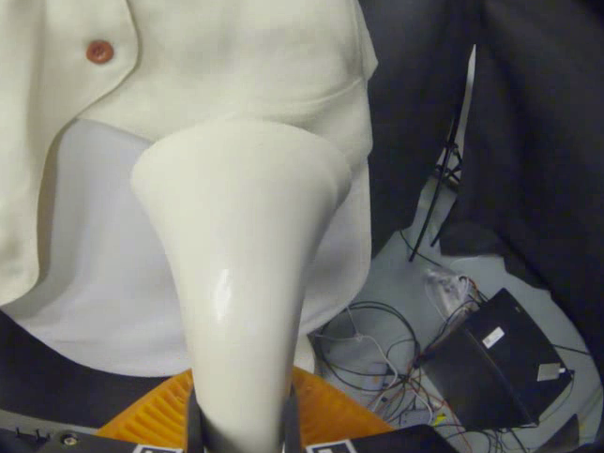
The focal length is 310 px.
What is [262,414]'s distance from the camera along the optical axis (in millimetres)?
92

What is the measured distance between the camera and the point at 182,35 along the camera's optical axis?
0.116 m

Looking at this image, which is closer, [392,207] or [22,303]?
[22,303]

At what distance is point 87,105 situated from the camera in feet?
0.383

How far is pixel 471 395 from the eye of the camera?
1.838 feet

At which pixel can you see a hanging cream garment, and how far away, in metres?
(203, 35), 0.120 metres

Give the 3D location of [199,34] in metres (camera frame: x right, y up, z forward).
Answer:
(-0.045, 0.112, 0.119)

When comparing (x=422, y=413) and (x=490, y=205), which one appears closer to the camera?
(x=422, y=413)

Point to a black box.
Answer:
(498, 358)

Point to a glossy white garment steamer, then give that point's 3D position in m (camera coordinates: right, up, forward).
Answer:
(241, 269), at (-0.019, -0.016, 0.098)

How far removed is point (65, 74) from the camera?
0.332ft

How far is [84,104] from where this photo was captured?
0.116 m

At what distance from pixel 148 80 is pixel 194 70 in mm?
24

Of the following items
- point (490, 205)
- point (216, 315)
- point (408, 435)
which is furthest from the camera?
point (490, 205)

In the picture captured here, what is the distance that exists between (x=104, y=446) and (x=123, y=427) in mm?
22

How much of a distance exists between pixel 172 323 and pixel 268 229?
0.552ft

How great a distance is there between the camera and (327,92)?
161 mm

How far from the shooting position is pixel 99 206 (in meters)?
0.150

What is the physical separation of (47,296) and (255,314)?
191 millimetres

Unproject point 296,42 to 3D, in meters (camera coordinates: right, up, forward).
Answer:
(0.003, 0.113, 0.137)
